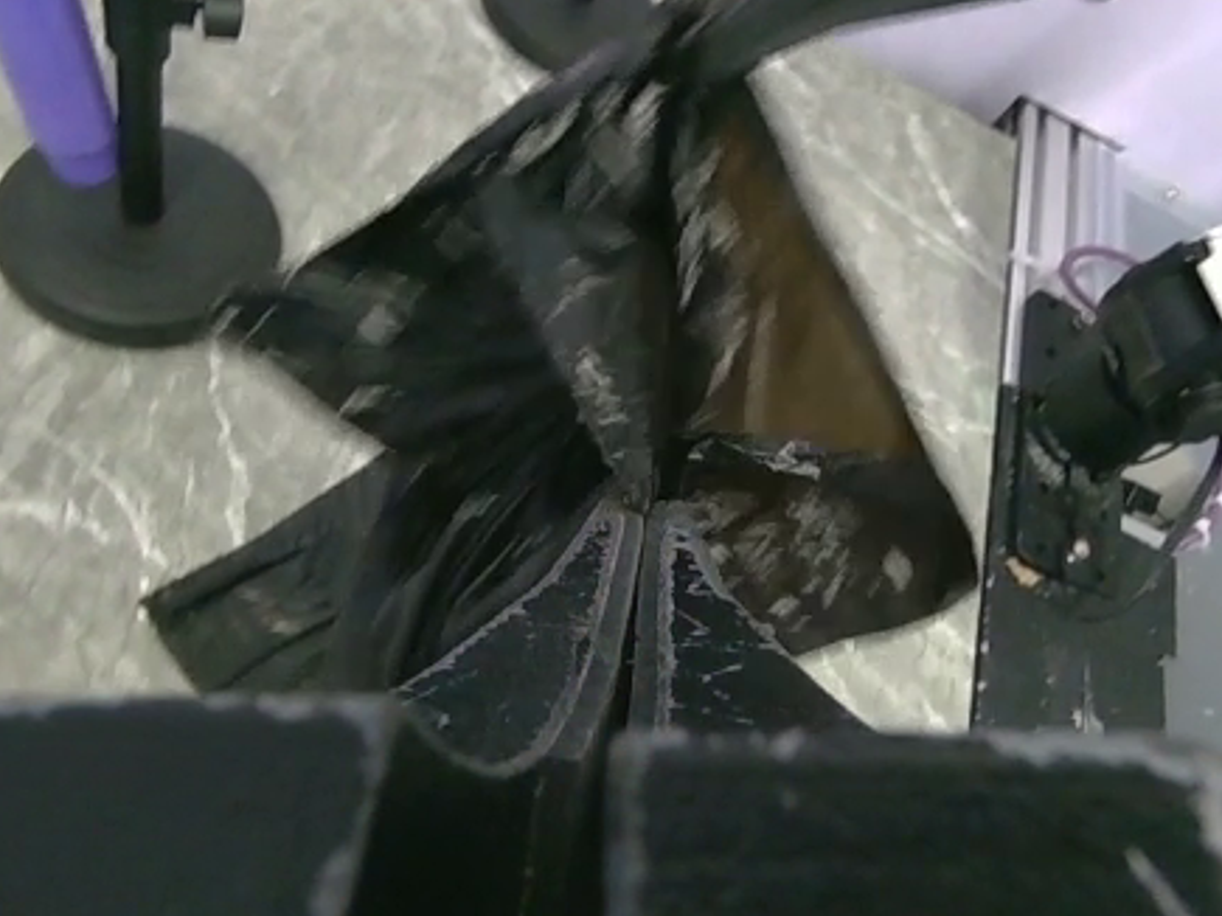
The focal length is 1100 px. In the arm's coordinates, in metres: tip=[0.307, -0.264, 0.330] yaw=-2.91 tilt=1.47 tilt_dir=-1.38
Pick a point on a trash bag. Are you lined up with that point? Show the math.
Trash bag: pixel (602, 307)
Going straight down, the gripper lands at: (364, 882)
Offset right in the picture ≈ -0.012 m (measured parallel to the ground, though from here the point appears right of the landing spot)
Offset up in the picture ≈ 0.026 m
Picture right, in the arm's axes = (cos(yaw), sin(yaw)) = (cos(-2.91), sin(-2.91)) = (-0.973, -0.230)
Picture up, in the arm's axes = (-sin(yaw), cos(yaw)) = (0.230, -0.973)
Move = offset right × picture right + offset up × picture up = -0.012 × (-0.973, -0.230) + 0.026 × (0.230, -0.973) = (0.018, -0.023) m
Target = tip + move = (0.307, -0.264) + (0.018, -0.023) = (0.325, -0.287) m
Length of the move = √(0.018² + (-0.023)²) = 0.029 m
Lined up (within 0.02 m)? 0.029 ≥ 0.02, so no
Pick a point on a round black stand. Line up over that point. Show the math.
Round black stand: pixel (122, 285)
Going straight down, the gripper lands at: (364, 882)
Offset right in the picture ≈ -0.140 m
Offset up in the picture ≈ 0.217 m
Picture right, in the arm's axes = (cos(yaw), sin(yaw)) = (cos(-2.91), sin(-2.91)) = (-0.973, -0.230)
Picture up, in the arm's axes = (-sin(yaw), cos(yaw)) = (0.230, -0.973)
Move = offset right × picture right + offset up × picture up = -0.140 × (-0.973, -0.230) + 0.217 × (0.230, -0.973) = (0.186, -0.179) m
Target = tip + move = (0.307, -0.264) + (0.186, -0.179) = (0.493, -0.443) m
Length of the move = √(0.186² + (-0.179)²) = 0.258 m
Lined up already (within 0.02 m)? 0.258 ≥ 0.02, so no
